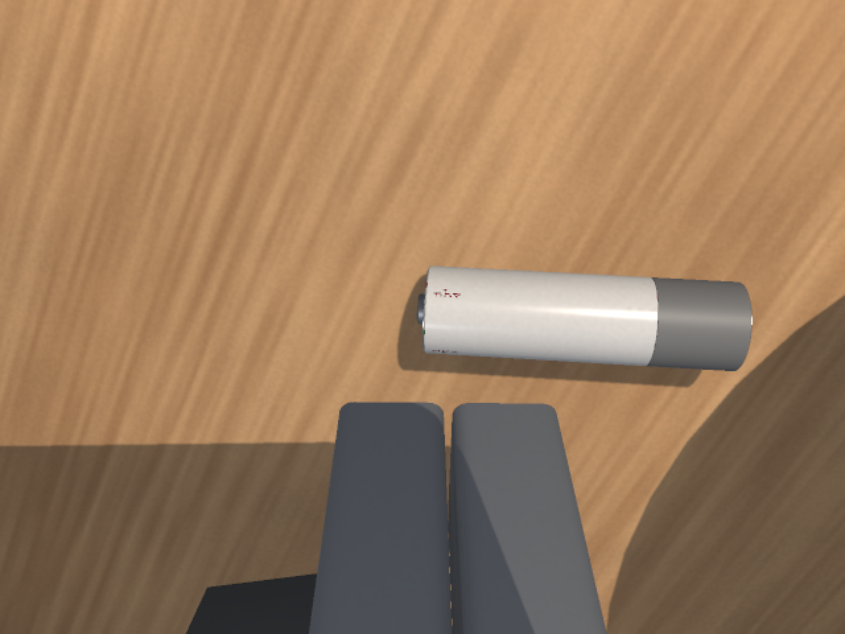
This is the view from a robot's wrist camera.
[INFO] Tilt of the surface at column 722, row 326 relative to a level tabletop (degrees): 22 deg
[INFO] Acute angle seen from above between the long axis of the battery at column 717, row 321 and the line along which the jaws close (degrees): 1 deg
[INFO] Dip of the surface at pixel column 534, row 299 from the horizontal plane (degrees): 44 deg
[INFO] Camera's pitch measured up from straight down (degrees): 24 deg
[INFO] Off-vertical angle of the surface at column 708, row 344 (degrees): 89 deg
